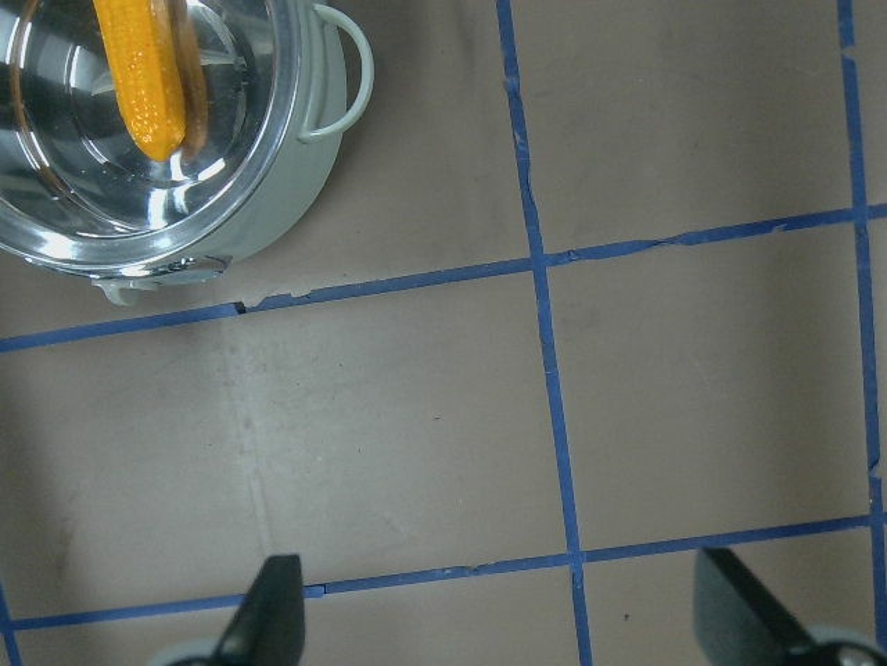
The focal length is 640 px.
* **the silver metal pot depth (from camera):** 345mm
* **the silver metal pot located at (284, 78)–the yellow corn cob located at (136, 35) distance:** 116mm
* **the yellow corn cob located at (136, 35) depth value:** 385mm
